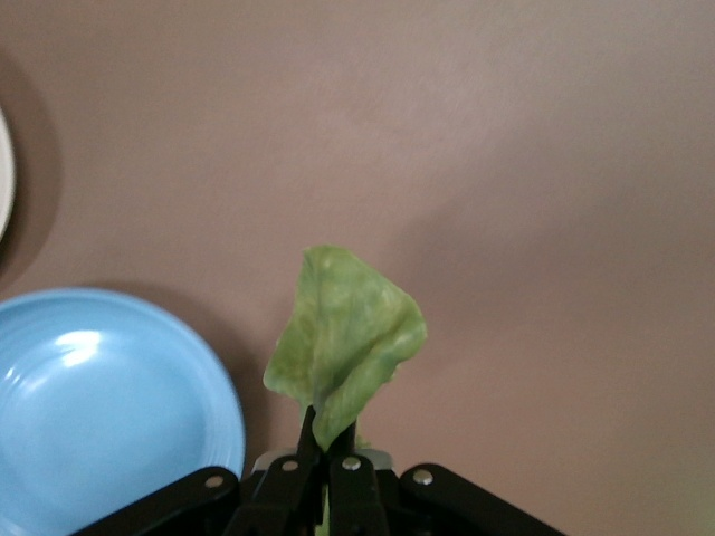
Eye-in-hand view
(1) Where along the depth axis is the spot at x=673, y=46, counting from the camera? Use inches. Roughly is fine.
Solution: I'd say 13 in.
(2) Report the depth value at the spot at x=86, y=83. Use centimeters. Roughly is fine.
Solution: Roughly 27 cm from the viewpoint.
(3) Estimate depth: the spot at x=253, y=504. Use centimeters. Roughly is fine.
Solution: I'd say 9 cm.
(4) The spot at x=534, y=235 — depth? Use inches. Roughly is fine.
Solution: Roughly 12 in.
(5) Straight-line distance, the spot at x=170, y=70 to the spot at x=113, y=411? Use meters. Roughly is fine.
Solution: Looks like 0.22 m.
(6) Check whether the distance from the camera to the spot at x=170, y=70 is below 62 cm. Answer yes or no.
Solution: yes
